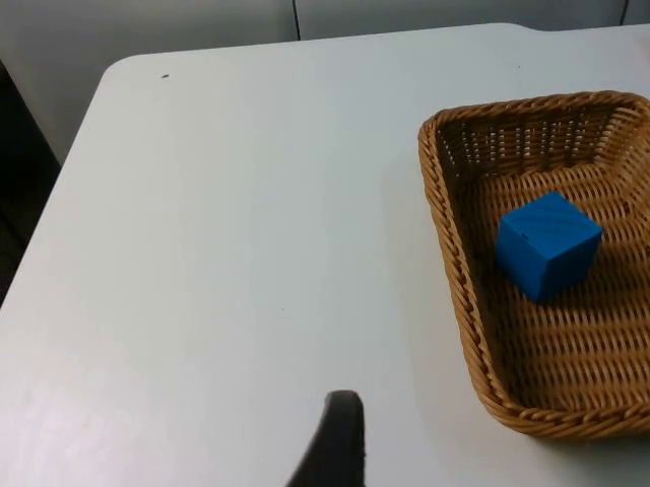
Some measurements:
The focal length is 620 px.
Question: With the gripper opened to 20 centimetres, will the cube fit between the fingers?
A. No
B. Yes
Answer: B.

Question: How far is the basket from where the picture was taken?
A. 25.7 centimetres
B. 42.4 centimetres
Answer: B.

